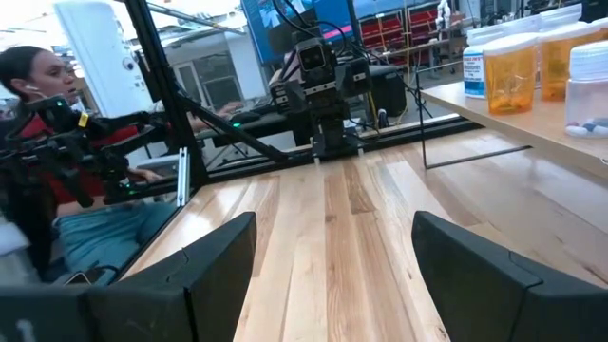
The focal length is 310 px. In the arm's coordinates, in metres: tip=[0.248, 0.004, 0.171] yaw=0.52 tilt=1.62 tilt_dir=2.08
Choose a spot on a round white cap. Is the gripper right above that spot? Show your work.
Round white cap: pixel (581, 28)
Spot straight below the gripper: below the image
Offset right in the image ≈ 0.257 m
Offset up in the image ≈ 0.213 m
Image right, in the arm's axes = (cos(yaw), sin(yaw)) = (cos(0.52), sin(0.52)) = (0.868, 0.497)
Image up, in the arm's axes = (-sin(yaw), cos(yaw)) = (-0.497, 0.868)
Move = offset right × image right + offset up × image up = 0.257 × (0.868, 0.497) + 0.213 × (-0.497, 0.868) = (0.117, 0.313) m
Target = tip + move = (0.248, 0.004) + (0.117, 0.313) = (0.365, 0.317) m
Distance to move = √(0.117² + 0.313²) = 0.334 m
Lined up (within 0.02 m)? 0.334 ≥ 0.02, so no
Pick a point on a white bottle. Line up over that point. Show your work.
White bottle: pixel (480, 36)
Spot straight below the gripper: below the image
Offset right in the image ≈ 0.222 m
Offset up in the image ≈ 0.321 m
Image right, in the arm's axes = (cos(yaw), sin(yaw)) = (cos(0.52), sin(0.52)) = (0.868, 0.497)
Image up, in the arm's axes = (-sin(yaw), cos(yaw)) = (-0.497, 0.868)
Move = offset right × image right + offset up × image up = 0.222 × (0.868, 0.497) + 0.321 × (-0.497, 0.868) = (0.033, 0.389) m
Target = tip + move = (0.248, 0.004) + (0.033, 0.389) = (0.281, 0.393) m
Distance to move = √(0.033² + 0.389²) = 0.390 m
Already lined up (within 0.02 m)? 0.390 ≥ 0.02, so no
